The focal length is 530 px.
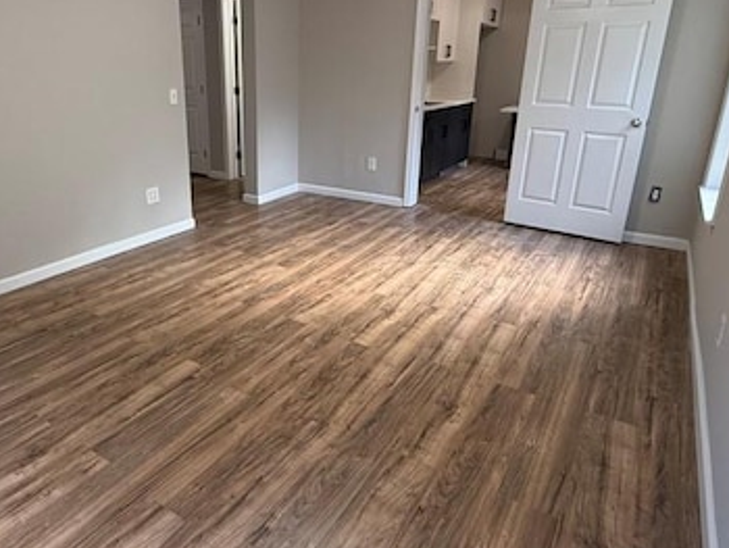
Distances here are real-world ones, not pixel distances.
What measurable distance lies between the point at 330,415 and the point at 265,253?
1.93 m

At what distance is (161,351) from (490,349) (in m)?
1.63

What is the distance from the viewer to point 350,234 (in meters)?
4.35

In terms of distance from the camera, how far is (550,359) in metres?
2.69

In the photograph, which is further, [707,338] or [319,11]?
[319,11]

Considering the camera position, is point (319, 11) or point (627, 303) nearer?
point (627, 303)

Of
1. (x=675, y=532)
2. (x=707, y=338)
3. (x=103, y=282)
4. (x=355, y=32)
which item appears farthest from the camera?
(x=355, y=32)

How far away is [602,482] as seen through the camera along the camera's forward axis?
197cm

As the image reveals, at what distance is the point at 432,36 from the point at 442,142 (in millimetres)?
1195

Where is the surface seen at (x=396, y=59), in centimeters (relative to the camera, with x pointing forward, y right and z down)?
(471, 26, -196)

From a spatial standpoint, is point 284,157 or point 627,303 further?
point 284,157

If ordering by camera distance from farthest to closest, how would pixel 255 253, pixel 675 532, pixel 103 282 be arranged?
pixel 255 253, pixel 103 282, pixel 675 532

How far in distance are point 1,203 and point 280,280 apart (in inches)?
68.7

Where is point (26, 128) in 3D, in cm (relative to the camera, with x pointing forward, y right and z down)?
(285, -204, -88)

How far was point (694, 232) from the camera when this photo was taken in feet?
12.8

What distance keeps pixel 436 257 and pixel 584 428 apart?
1.88m

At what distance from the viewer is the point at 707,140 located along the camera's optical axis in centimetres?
392

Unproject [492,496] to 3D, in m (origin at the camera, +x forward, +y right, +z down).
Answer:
(1.87, 0.40, 0.73)

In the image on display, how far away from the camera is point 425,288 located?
134 inches

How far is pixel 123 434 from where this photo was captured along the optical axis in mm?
1959

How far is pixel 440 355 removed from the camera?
105 inches

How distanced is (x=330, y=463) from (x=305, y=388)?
1.50 ft

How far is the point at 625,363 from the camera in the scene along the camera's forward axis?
271cm
